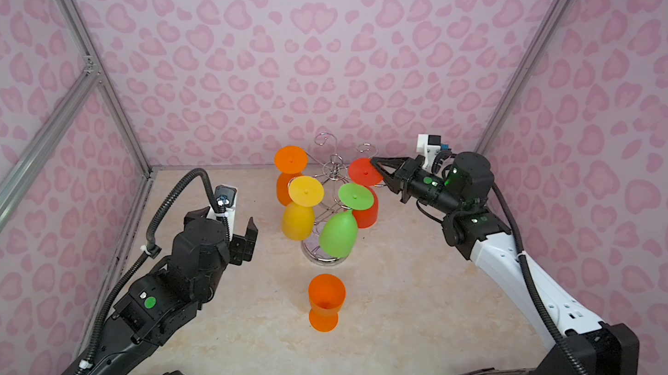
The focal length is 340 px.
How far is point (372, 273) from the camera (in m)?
0.967
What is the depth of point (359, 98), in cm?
106.0
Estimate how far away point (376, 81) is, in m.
1.022
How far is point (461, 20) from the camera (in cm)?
89.0
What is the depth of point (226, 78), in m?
1.007
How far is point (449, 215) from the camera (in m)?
0.607
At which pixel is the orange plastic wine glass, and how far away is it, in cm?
(327, 296), 75.7 cm
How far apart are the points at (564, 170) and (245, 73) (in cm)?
88.4
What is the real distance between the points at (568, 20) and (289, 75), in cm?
70.6
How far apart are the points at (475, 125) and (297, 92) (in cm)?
60.5
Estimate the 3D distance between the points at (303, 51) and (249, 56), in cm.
15.1
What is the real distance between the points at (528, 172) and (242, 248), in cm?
89.6
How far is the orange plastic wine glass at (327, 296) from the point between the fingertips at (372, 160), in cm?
31.2
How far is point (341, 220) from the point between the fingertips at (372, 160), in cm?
14.4
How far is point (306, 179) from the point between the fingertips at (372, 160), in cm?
14.7
